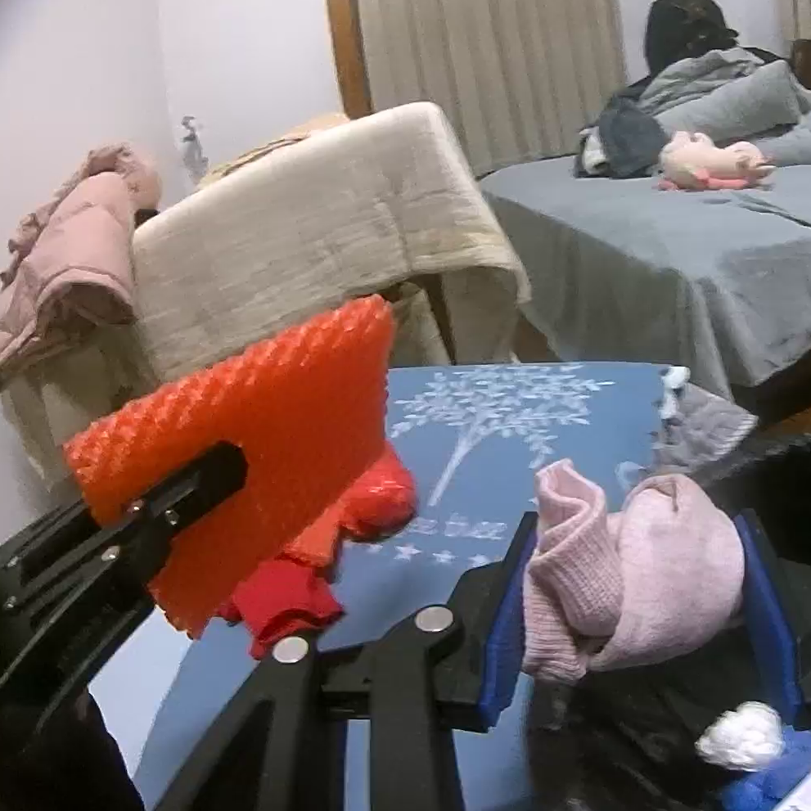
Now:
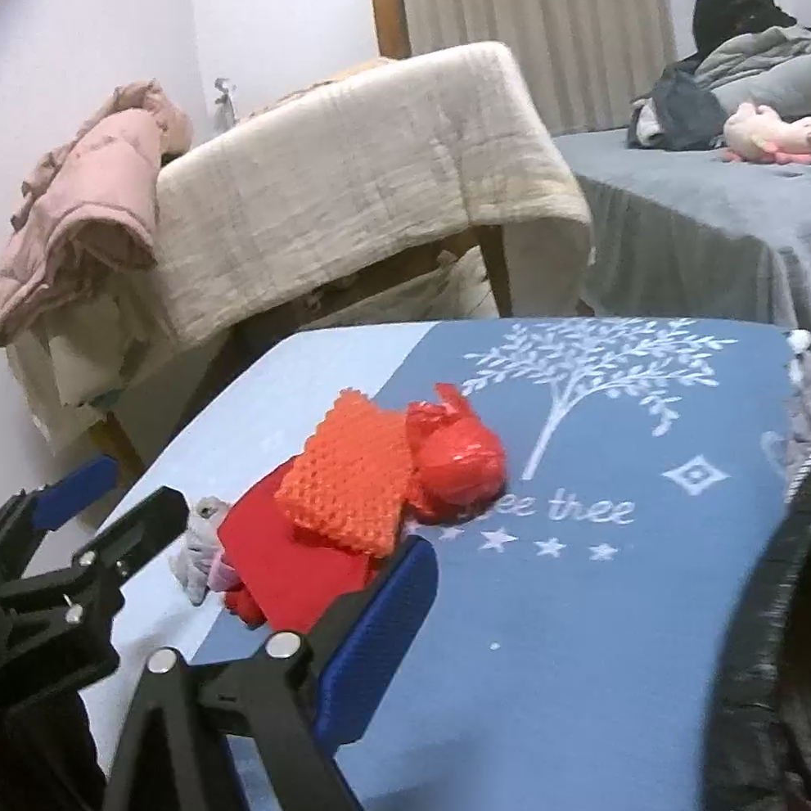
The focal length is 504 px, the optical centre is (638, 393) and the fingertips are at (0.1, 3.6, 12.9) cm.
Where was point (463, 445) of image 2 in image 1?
[380, 480]
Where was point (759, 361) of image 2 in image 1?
[631, 400]
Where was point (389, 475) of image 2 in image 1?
[329, 504]
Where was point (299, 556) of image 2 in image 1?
[264, 566]
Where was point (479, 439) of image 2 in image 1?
[393, 476]
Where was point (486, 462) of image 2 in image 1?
[396, 494]
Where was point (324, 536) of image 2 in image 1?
[280, 551]
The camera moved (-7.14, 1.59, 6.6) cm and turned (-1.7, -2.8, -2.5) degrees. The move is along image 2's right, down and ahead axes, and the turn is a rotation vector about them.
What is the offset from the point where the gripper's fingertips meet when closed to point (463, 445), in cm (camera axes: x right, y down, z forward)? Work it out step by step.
Same point in image 1: (380, 480)
Lens distortion: too large to triangulate
Depth: about 25.2 cm
Right of the camera: about -9.2 cm
Down from the camera: about 2.7 cm
From the fingertips = (right, down, depth) - fingertips = (-9.2, 2.7, 25.2) - (0.1, 3.6, 12.9) = (-9.3, -0.9, 12.3) cm
If I closed now, would that point be between the fingertips? no
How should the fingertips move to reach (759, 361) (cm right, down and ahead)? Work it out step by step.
Same point in image 1: (631, 400)
Lens distortion: small
Corrected for the turn = (631, 400) rotated by (1.7, 2.8, 2.5) degrees = (656, 385)
Parallax in x = 656 - 759 = -103 px
Pixels from centre = 656 - 638 = 18 px
Depth = (focal length * move right - pixels from centre * move ahead) / parallax = (504 * (-7.14) - 18 * 6.6) / (-103) = (-3598.56 - 118.8) / (-103) = -3717.36 / (-103) = 36.1 cm
Right of the camera: about 8.9 cm
Down from the camera: about -2.4 cm
From the fingertips = (right, down, depth) - fingertips = (8.9, -2.4, 36.1) - (0.1, 3.6, 12.9) = (8.8, -6.0, 23.2) cm
If I closed now, would that point be between the fingertips? no
